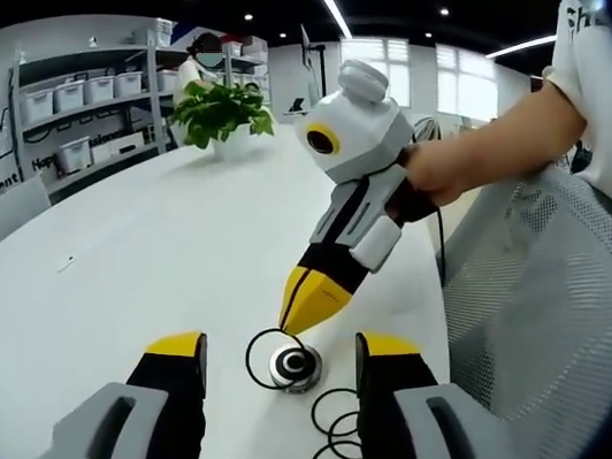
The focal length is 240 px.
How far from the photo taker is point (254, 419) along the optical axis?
140mm

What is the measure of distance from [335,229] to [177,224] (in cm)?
34.0

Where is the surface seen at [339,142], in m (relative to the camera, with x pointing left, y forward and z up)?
(-0.024, 0.163, 0.061)

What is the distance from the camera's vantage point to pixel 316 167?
2.268ft

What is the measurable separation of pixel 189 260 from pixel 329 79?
5.92 metres

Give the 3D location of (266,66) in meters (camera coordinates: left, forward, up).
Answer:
(0.748, 4.024, 3.259)

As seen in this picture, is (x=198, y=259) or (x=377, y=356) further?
(x=198, y=259)

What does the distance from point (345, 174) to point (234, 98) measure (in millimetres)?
711

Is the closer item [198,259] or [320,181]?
[198,259]

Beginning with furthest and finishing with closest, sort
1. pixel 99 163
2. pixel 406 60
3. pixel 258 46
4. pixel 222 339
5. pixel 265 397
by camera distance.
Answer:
pixel 406 60 → pixel 258 46 → pixel 99 163 → pixel 222 339 → pixel 265 397

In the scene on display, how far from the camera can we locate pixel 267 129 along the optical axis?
2.416 ft

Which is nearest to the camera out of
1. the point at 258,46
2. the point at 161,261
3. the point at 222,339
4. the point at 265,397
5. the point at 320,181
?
the point at 265,397

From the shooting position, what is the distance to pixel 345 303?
0.500 feet

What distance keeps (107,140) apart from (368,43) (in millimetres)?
5573

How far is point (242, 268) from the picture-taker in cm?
30.2

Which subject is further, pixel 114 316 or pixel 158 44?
pixel 158 44

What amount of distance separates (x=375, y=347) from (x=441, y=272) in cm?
25.5

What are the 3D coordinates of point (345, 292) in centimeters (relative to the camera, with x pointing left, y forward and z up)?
(-2.5, 15.0, -4.0)

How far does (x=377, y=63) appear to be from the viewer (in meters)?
4.52

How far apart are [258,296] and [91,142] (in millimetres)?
2713

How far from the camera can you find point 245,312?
0.24m

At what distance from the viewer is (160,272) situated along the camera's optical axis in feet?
0.95

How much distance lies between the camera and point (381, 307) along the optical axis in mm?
243
